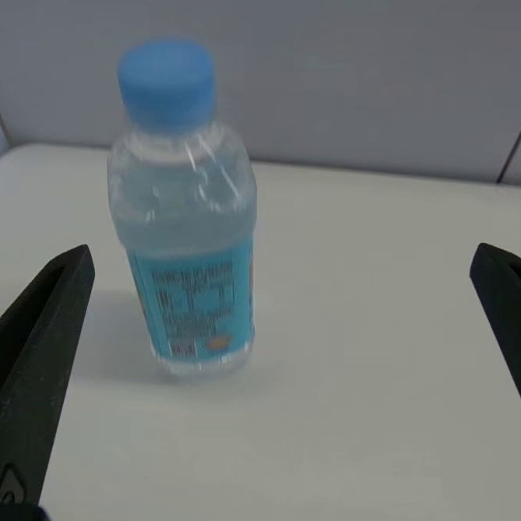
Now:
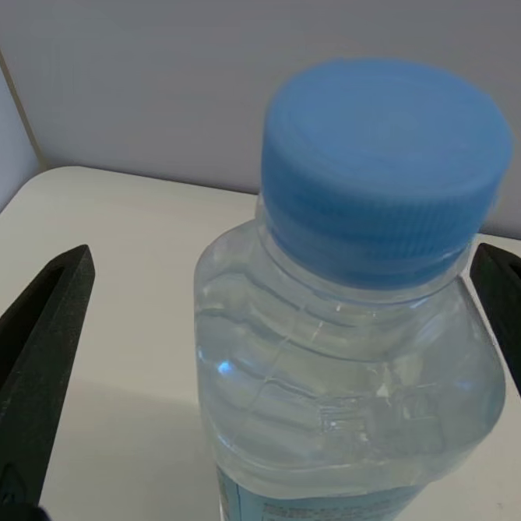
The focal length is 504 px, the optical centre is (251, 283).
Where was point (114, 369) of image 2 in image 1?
hidden
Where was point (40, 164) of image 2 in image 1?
[8, 145]
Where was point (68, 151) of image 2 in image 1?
[30, 132]
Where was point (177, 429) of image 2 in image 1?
[122, 308]
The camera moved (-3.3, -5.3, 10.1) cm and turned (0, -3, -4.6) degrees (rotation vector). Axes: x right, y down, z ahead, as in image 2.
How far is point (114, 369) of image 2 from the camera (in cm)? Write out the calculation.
Match in image 1: hidden, so can't triangulate
Estimated depth ≈ 23.4 cm
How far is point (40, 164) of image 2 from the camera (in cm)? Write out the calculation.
Match in image 1: (8, 145)
Lens distortion: small
With the camera's turn undone = (8, 145) rotated by (0, 3, 4.6) degrees = (51, 131)
Shift in y = 131 - 164 = -33 px
Pixels from centre = 131 - 283 = -152 px
Depth = (focal length * move down - pixels from centre * move ahead) / shift = (504 * (-5.3) - (-152) * 10.1) / (-33) = (-2671.2 - (-1535.2)) / (-33) = -1136 / (-33) = 34.4 cm
